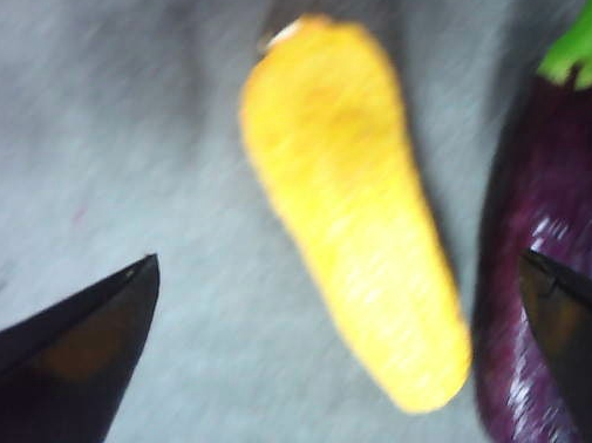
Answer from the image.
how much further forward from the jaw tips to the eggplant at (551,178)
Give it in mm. 42
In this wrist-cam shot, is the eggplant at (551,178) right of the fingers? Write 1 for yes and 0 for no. 1
